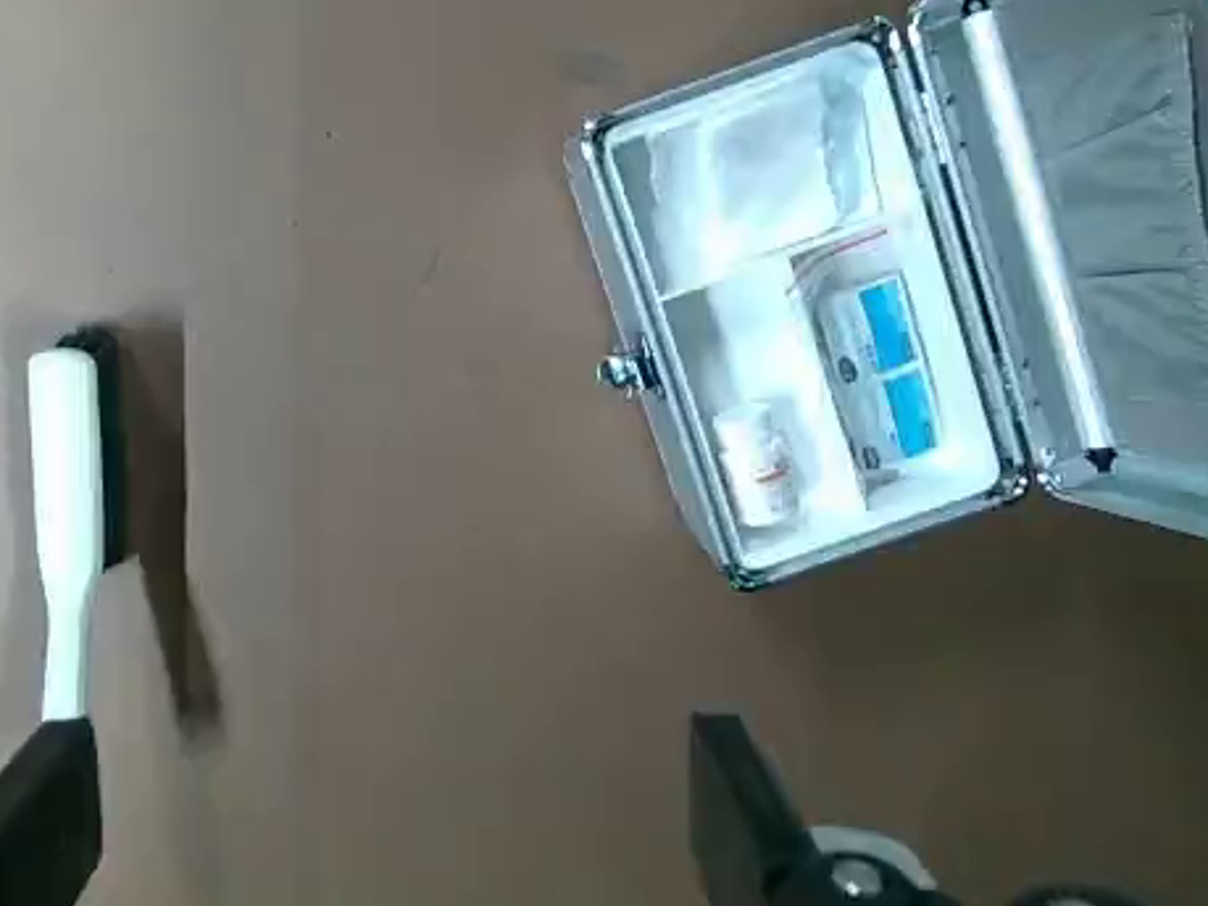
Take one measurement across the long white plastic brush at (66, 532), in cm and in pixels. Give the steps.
Actual span ≈ 4.0 cm
Opposite edges: (37, 534), (103, 531)
Span in pixels = sqrt((103 - 37)^2 + (534 - 531)^2) = 66 px
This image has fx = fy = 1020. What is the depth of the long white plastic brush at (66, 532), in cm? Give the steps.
Distance = focal length * actual span / span in pixels = 1020 * 4.0 / 66 = 61.8 cm
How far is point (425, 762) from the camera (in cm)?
65.1
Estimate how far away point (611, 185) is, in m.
0.50
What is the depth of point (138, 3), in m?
0.59
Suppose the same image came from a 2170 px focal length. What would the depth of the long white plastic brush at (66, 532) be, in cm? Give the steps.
Distance = focal length * actual span / span in pixels = 2170 * 4.0 / 66 = 131.5 cm
